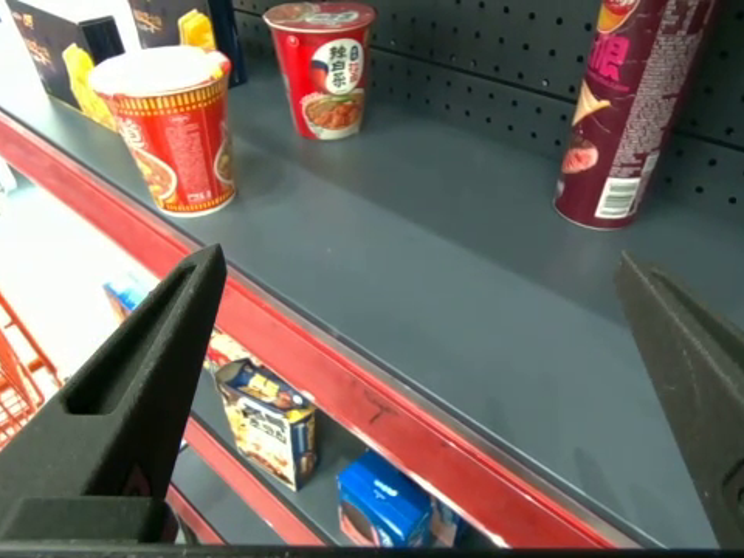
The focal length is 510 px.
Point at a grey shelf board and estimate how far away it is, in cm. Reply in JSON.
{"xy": [391, 225], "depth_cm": 44.0}
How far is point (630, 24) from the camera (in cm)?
35.4
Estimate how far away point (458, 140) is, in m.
0.542
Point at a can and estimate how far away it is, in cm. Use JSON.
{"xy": [648, 30], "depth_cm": 35.0}
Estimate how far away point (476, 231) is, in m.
0.434
